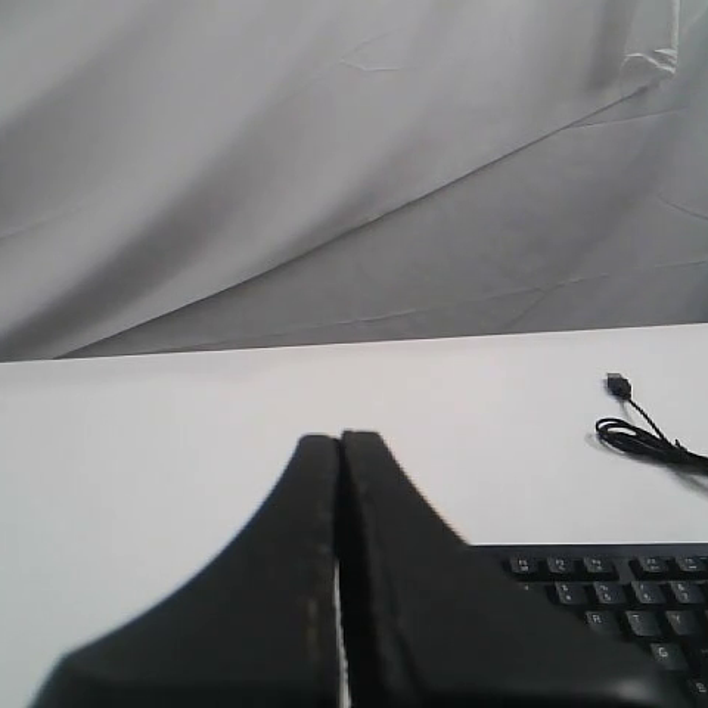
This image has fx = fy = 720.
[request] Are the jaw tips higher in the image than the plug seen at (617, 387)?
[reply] No.
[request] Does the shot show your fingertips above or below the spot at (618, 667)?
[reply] The fingertips appear above the spot at (618, 667) in the shot.
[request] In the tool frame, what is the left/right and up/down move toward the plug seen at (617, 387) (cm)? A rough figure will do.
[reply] Move 16 cm to the right and 11 cm down.
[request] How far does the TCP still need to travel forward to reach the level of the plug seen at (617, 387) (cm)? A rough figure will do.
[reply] 28 cm forward.
